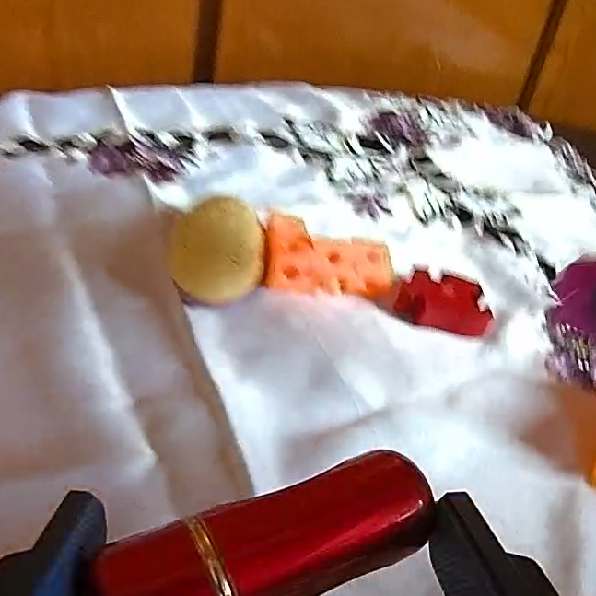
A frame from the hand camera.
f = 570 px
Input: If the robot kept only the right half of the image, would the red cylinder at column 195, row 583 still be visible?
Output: no
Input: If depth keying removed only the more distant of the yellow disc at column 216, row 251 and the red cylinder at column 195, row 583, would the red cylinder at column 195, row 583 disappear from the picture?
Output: no
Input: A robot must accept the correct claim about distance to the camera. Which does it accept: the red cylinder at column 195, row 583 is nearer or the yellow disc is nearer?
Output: the red cylinder is nearer
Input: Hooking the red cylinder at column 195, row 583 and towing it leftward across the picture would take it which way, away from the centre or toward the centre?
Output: away from the centre
